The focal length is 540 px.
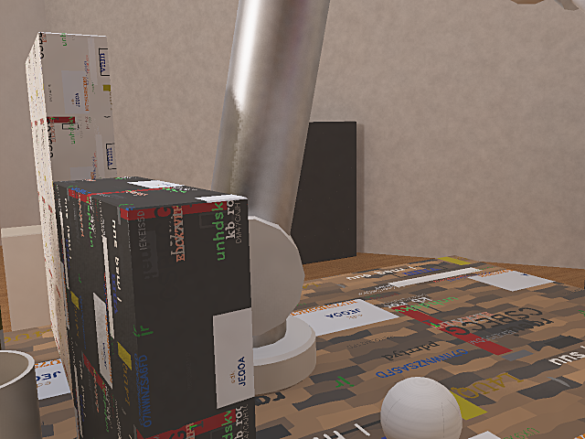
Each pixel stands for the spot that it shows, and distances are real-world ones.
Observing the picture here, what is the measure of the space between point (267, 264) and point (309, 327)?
11.2 centimetres

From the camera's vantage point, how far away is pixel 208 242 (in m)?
0.25

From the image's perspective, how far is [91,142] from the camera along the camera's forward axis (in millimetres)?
459

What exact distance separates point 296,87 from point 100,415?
301 mm

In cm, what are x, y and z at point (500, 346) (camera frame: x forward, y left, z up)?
(58.1, -22.4, -13.6)

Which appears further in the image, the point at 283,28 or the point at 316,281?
the point at 316,281

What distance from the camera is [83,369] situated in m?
0.35

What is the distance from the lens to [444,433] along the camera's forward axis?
0.36 m

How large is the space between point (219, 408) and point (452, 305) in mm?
515

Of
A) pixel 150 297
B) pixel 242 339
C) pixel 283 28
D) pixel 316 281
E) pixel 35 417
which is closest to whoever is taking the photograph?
pixel 150 297

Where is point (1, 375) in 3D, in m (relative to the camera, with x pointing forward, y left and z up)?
(0.358, 0.193, -0.103)

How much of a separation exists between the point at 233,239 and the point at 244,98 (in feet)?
0.79

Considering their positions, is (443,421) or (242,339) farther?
(443,421)

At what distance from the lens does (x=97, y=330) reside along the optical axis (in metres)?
0.30

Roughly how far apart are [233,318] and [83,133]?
0.883 ft

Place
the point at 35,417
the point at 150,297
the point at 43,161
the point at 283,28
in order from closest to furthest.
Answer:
the point at 150,297
the point at 35,417
the point at 283,28
the point at 43,161

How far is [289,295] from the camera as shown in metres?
0.48

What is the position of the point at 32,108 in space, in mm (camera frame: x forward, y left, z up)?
(577, 278, 119)

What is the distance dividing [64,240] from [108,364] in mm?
106

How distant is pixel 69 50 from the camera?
442mm

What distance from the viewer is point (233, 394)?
27.1cm

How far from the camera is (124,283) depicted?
246mm

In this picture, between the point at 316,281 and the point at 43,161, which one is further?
the point at 316,281
